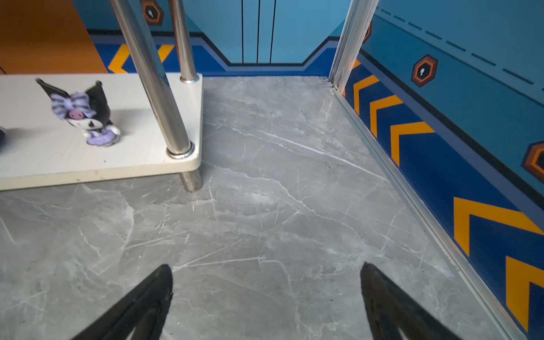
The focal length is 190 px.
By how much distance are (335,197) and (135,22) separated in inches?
10.77

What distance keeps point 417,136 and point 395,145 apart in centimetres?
5.0

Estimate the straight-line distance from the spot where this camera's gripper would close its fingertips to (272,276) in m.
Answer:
0.13

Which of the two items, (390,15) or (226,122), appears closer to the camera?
(226,122)

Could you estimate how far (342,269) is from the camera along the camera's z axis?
216 millimetres

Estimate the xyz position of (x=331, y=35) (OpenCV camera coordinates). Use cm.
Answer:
(16.6, -30.8, 48.5)

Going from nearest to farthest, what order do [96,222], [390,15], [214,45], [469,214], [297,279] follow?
[297,279], [96,222], [469,214], [390,15], [214,45]

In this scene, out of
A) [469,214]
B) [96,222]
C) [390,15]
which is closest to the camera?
[96,222]

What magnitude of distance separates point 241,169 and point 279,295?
0.16 m

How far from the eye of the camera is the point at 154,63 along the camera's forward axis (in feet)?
0.48

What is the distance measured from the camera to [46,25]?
378mm

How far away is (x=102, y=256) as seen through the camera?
20.5cm

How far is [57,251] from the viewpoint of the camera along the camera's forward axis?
0.20 m

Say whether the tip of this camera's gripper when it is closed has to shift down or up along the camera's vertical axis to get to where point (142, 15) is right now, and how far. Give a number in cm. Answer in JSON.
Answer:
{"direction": "up", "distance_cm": 14.4}

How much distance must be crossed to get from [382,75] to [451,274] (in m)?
0.36

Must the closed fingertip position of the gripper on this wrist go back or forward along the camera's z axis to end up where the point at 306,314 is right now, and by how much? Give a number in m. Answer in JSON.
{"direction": "forward", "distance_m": 0.093}

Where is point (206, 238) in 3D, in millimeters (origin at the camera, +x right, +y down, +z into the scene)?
(-70, 82, 225)

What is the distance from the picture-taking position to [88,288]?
187 mm

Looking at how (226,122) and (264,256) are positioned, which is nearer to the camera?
(264,256)

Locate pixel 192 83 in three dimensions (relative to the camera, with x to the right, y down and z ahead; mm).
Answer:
(-120, -124, 313)

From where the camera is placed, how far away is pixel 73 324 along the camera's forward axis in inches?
6.68

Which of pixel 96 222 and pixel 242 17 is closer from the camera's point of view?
pixel 96 222

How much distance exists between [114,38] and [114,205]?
0.38 metres

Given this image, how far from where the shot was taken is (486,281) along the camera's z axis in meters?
0.25

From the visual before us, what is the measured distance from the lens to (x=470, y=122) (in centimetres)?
26.8

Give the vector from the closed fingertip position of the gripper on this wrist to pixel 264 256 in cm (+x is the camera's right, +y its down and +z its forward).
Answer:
(0.0, 4.8, 12.4)

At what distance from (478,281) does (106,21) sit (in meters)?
0.76
